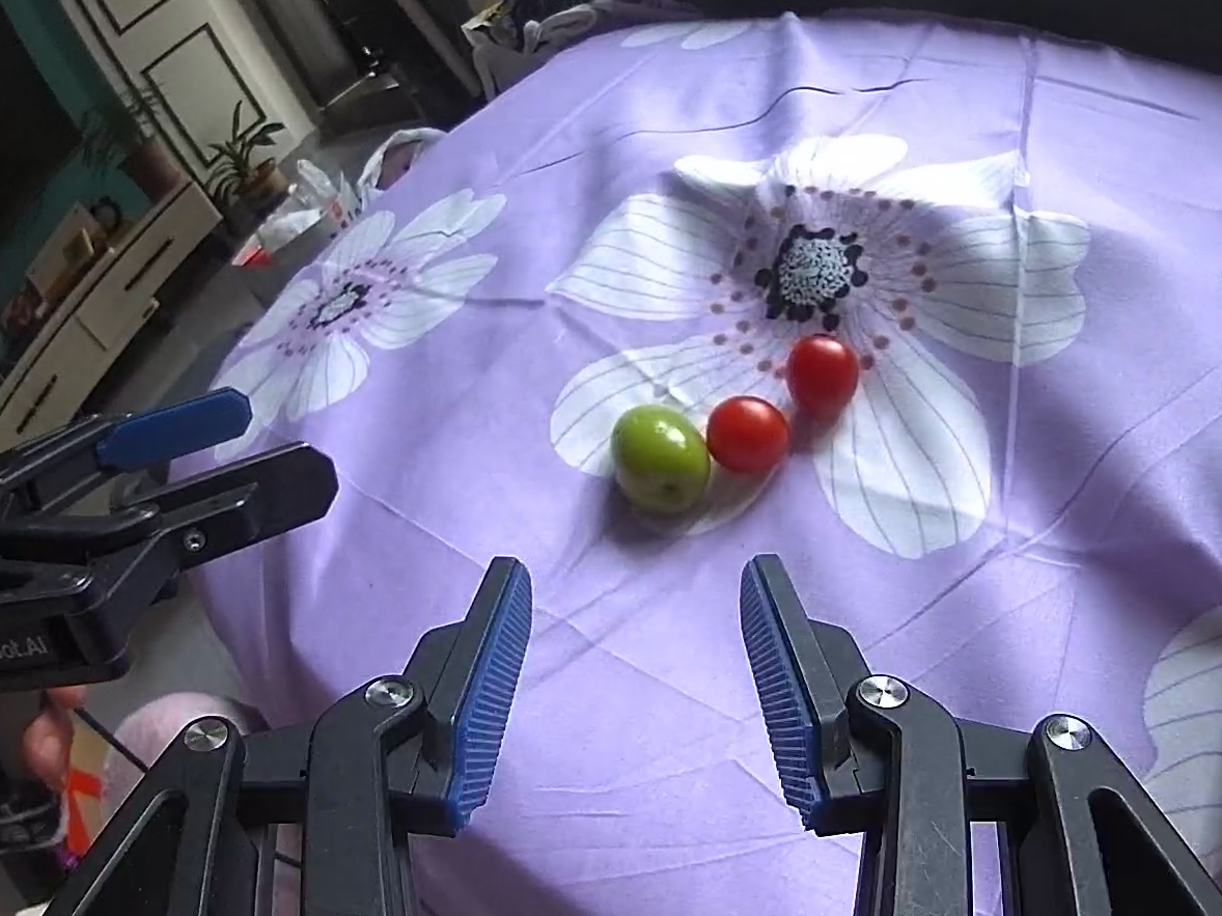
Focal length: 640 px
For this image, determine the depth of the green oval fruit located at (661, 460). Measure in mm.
209

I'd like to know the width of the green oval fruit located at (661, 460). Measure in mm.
32

